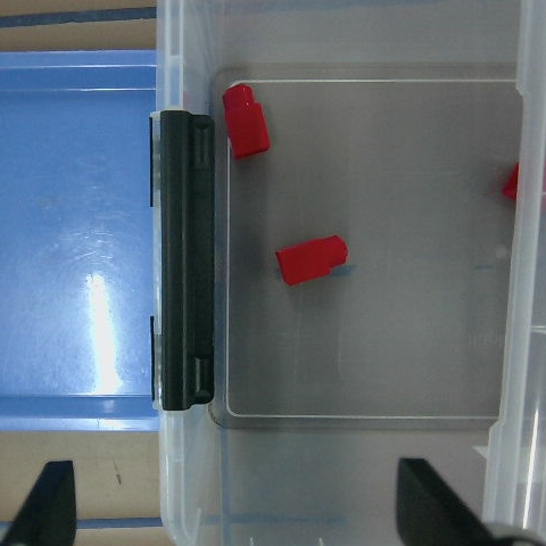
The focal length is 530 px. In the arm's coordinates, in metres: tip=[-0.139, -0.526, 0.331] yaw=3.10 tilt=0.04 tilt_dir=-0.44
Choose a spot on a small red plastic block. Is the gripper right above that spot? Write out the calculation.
Small red plastic block: pixel (307, 261)
Where the gripper would land: (224, 305)
Error right in the image ≈ 0.069 m
Error up in the image ≈ 0.043 m
Image right, in the arm's axes = (cos(yaw), sin(yaw)) = (cos(3.10), sin(3.10)) = (-0.999, 0.042)
Image up, in the arm's axes = (-sin(yaw), cos(yaw)) = (-0.042, -0.999)
Move = error right × image right + error up × image up = 0.069 × (-0.999, 0.042) + 0.043 × (-0.042, -0.999) = (-0.071, -0.040) m
New position = tip + move = (-0.139, -0.526) + (-0.071, -0.040) = (-0.210, -0.566) m
Length of the move = √((-0.071)² + (-0.040)²) = 0.081 m
Lined up (within 0.02 m)? 0.081 ≥ 0.02, so no
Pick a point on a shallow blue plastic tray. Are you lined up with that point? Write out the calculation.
Shallow blue plastic tray: pixel (22, 164)
Where the gripper would land: (224, 305)
Error right in the image ≈ -0.185 m
Error up in the image ≈ 0.130 m
Image right, in the arm's axes = (cos(yaw), sin(yaw)) = (cos(3.10), sin(3.10)) = (-0.999, 0.042)
Image up, in the arm's axes = (-sin(yaw), cos(yaw)) = (-0.042, -0.999)
Move = error right × image right + error up × image up = -0.185 × (-0.999, 0.042) + 0.130 × (-0.042, -0.999) = (0.179, -0.138) m
New position = tip + move = (-0.139, -0.526) + (0.179, -0.138) = (0.040, -0.664) m
Length of the move = √(0.179² + (-0.138)²) = 0.226 m
Lined up (within 0.02 m)? 0.226 ≥ 0.02, so no
